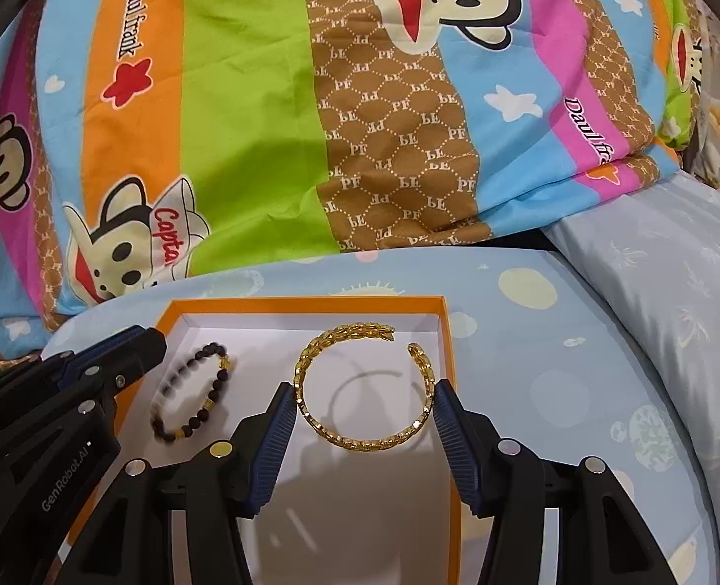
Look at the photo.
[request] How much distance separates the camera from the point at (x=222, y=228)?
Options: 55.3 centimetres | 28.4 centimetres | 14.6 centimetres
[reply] 28.4 centimetres
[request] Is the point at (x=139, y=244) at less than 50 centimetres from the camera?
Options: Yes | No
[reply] Yes
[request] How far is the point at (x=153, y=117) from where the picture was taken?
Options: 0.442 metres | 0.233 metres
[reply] 0.233 metres
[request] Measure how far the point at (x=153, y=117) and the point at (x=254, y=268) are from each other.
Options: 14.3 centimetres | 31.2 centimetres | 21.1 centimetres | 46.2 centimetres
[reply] 21.1 centimetres
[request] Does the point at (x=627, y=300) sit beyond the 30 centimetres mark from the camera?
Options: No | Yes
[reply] No
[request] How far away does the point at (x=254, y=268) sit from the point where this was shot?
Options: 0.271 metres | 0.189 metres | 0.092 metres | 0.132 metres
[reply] 0.271 metres
